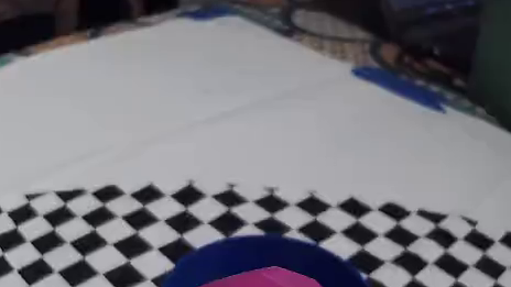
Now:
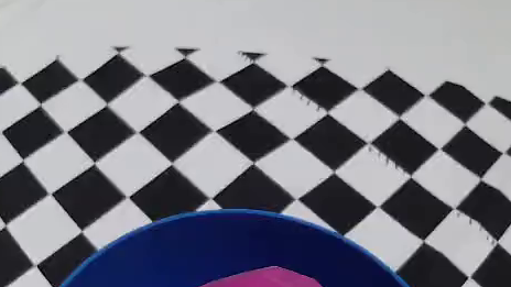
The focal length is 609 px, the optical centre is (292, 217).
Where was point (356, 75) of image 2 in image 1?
[332, 200]
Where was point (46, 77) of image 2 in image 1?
[146, 193]
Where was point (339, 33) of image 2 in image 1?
[323, 178]
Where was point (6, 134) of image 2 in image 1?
[124, 219]
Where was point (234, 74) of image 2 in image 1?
[260, 198]
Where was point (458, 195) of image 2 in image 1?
[391, 256]
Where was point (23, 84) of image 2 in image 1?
[131, 195]
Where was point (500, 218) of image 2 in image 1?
[417, 266]
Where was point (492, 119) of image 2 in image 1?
[416, 220]
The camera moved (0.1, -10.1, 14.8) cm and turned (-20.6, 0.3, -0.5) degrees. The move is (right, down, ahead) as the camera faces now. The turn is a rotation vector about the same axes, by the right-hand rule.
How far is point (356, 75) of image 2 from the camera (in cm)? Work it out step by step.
In image 1: (332, 200)
Lens distortion: too large to triangulate
Depth ≈ 24.3 cm
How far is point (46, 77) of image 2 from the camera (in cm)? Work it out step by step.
In image 1: (146, 193)
Lens distortion: too large to triangulate
Depth ≈ 22.6 cm
